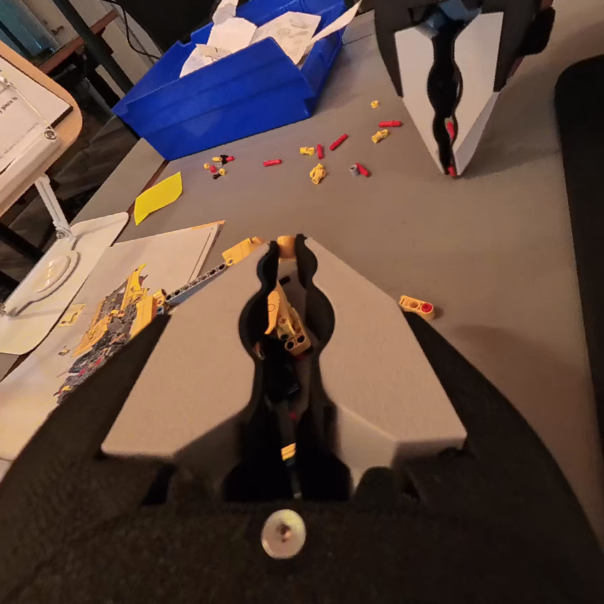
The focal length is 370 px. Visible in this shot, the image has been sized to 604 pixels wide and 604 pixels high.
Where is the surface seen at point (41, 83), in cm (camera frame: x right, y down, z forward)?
(-30.8, -26.0, 41.2)

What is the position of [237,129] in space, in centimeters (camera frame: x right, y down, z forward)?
(-8.6, -23.4, 48.1)

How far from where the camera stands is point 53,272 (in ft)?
1.620

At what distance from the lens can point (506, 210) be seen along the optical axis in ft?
0.794

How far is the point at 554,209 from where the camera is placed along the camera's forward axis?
22.8 centimetres

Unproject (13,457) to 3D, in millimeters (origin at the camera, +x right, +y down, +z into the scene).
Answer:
(-230, 122, 299)

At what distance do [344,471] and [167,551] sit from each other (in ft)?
0.529

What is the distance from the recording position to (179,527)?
0.052 metres

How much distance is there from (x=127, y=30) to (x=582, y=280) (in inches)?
210.45

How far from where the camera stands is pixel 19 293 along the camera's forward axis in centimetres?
51.2

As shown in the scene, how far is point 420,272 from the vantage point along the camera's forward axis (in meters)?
0.245

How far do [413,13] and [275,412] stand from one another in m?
0.255

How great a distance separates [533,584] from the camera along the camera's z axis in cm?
4.9

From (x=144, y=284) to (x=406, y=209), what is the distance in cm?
27.5

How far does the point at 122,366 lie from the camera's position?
0.262 ft

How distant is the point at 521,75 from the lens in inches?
12.21
